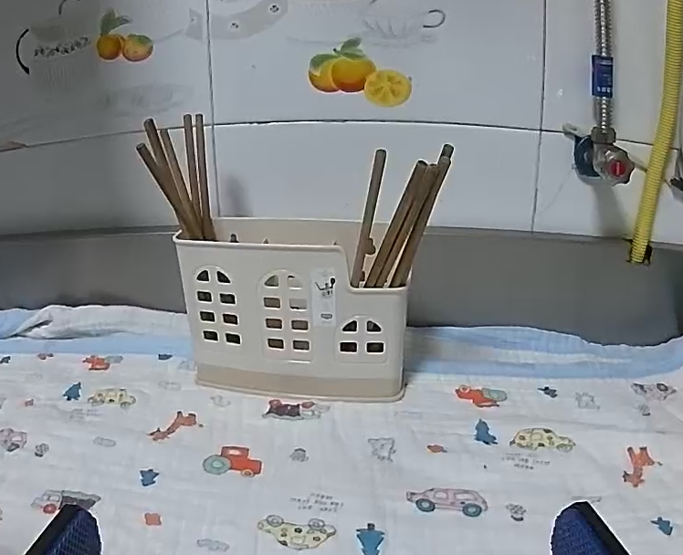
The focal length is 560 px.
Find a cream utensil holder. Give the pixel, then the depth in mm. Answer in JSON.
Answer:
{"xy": [294, 316], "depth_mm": 459}

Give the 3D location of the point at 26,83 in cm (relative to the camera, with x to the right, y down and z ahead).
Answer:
(-35.2, -23.4, 54.4)

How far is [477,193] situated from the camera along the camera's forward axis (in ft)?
1.854

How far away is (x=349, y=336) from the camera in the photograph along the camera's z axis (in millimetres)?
461

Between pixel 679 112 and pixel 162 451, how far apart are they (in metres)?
0.585

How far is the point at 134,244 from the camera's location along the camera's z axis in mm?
579

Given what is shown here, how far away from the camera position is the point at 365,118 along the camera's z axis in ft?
1.789

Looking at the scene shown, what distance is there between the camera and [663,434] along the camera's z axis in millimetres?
420

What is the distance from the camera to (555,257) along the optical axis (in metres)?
0.554

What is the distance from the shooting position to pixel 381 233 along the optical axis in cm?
48.3

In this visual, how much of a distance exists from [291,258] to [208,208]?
11.2cm

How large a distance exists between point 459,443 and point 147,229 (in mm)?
391

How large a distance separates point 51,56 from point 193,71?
17.2 centimetres

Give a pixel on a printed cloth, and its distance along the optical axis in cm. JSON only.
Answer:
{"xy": [324, 553], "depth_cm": 32.0}

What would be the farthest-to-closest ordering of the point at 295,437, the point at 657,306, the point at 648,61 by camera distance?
the point at 657,306 → the point at 648,61 → the point at 295,437

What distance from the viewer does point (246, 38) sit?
1.712ft

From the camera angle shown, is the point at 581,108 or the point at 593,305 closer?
the point at 581,108

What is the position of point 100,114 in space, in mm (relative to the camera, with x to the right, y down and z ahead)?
(-258, -185, 557)

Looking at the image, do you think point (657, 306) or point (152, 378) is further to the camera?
point (657, 306)
